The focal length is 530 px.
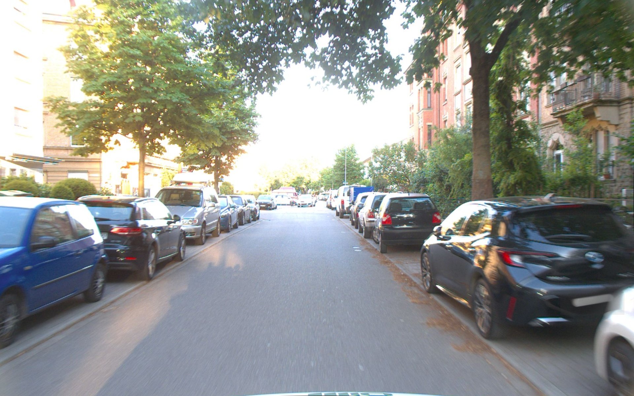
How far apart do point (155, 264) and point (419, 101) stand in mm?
45026

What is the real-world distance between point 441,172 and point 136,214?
1592 cm

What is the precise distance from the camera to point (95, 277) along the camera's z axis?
755 cm

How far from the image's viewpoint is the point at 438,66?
12.9 metres

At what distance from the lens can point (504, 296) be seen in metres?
5.18

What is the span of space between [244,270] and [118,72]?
315 inches

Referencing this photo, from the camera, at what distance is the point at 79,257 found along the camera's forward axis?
6.92m

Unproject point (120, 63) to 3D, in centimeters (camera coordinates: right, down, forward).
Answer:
(-572, -356, 1511)

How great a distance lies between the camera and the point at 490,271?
548cm

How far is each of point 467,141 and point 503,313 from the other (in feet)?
51.6

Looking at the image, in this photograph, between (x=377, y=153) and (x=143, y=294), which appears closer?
(x=143, y=294)

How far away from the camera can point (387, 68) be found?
12866 mm

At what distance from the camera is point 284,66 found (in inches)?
521

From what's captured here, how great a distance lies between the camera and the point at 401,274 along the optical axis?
10373 millimetres

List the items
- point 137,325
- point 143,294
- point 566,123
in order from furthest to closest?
point 566,123 > point 143,294 > point 137,325

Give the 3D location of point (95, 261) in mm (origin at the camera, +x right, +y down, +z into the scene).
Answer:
(-3178, 898, 7492)

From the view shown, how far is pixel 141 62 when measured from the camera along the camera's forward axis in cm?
1505

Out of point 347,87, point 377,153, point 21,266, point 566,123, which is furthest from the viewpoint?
point 377,153

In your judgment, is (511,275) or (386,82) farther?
(386,82)

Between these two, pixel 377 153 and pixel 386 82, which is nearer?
pixel 386 82

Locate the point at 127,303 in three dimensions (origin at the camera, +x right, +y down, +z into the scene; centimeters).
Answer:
(-284, 152, 777)

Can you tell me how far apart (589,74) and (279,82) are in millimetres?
7419

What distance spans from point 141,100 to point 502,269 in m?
12.8
